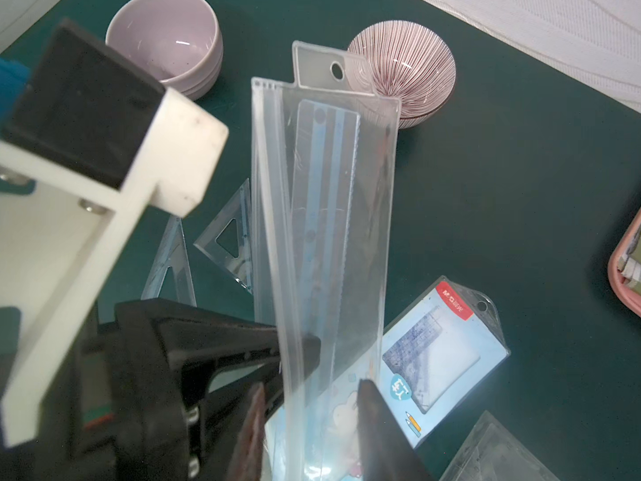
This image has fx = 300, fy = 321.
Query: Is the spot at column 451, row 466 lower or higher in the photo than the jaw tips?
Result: Lower.
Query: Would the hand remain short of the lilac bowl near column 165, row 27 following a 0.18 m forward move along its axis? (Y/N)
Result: Y.
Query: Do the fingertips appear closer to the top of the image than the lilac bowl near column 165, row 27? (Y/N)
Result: N.
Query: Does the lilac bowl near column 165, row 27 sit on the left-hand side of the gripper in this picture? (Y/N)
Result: Y.
